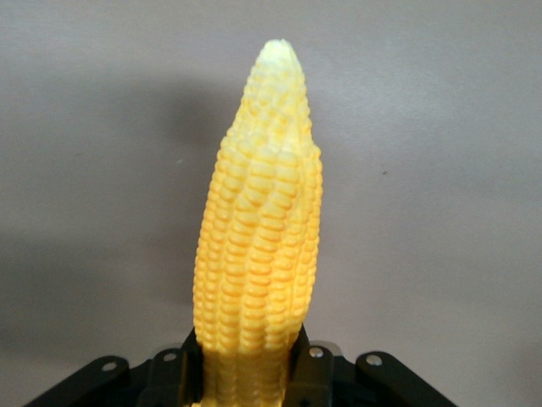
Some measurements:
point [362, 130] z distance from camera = 0.24m
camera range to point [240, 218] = 0.11m
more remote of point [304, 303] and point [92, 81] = point [92, 81]
